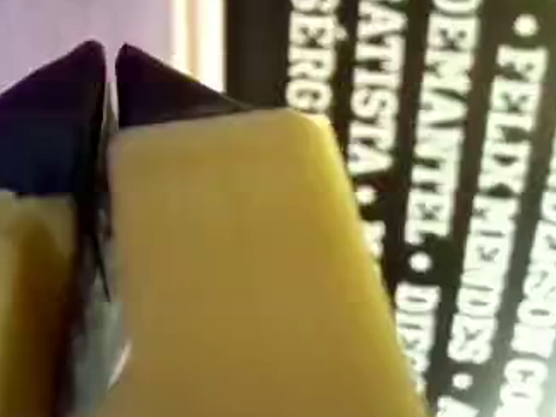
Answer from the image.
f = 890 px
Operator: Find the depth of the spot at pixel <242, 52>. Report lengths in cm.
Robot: 62
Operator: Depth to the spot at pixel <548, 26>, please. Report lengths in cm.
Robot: 56
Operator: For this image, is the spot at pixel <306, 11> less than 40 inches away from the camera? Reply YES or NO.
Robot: YES
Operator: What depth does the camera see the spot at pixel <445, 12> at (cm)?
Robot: 57
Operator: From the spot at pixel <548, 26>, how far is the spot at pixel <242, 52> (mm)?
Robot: 192
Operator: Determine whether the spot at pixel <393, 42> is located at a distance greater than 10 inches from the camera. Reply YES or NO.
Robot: YES
